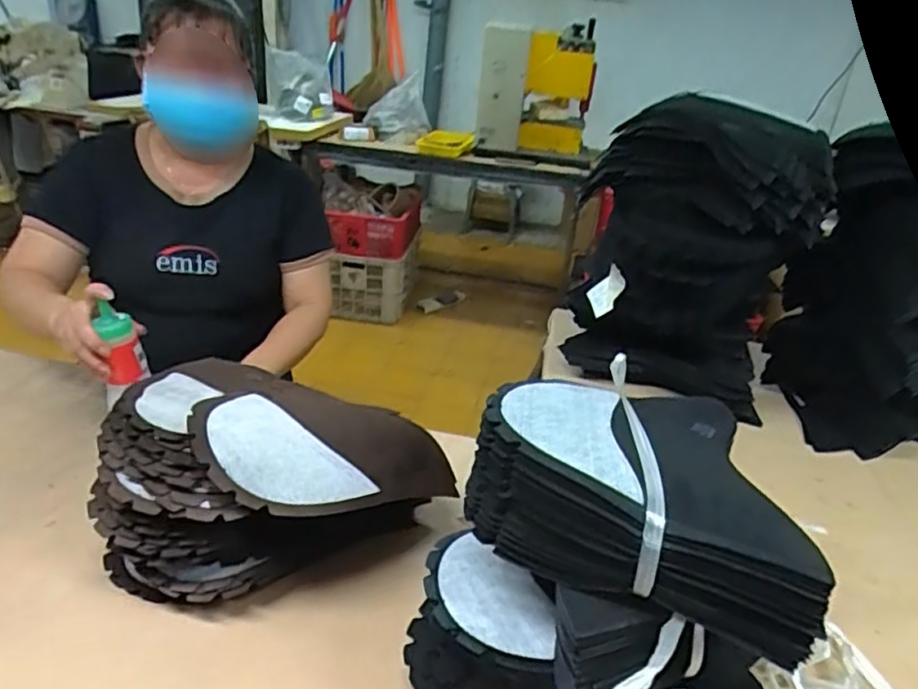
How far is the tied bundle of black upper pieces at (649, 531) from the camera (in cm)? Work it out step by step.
Endpoints: (477, 442), (834, 575)
Physical span ~ 30.0 cm
Span in pixels = sqrt((834 - 477)**2 + (575 - 442)**2) = 381 px
Focal length ~ 660 px
Depth = focal length * physical span / span in pixels = 660 * 30.0 / 381 = 52.0 cm
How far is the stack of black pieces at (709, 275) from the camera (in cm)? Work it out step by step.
Endpoints: (736, 101), (643, 384)
Physical span ~ 41.2 cm
Span in pixels = sqrt((736 - 643)**2 + (384 - 101)**2) = 298 px
Depth = focal length * physical span / span in pixels = 660 * 41.2 / 298 = 91.2 cm
